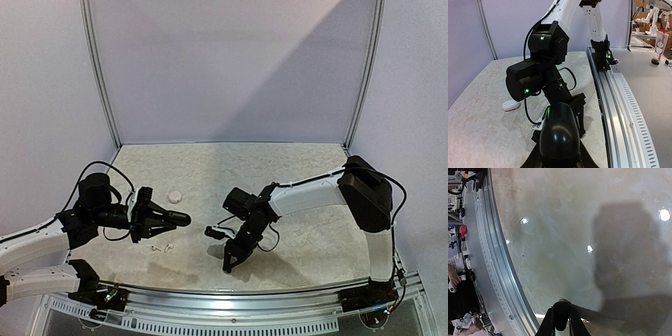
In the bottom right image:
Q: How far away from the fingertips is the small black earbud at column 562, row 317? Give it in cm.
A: I'd put it at 0.4 cm.
